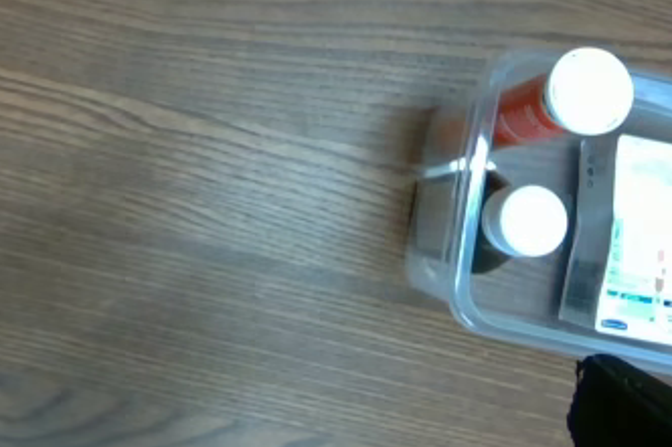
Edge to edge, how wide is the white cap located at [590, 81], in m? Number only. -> 0.034
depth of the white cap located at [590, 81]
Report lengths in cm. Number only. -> 25.5
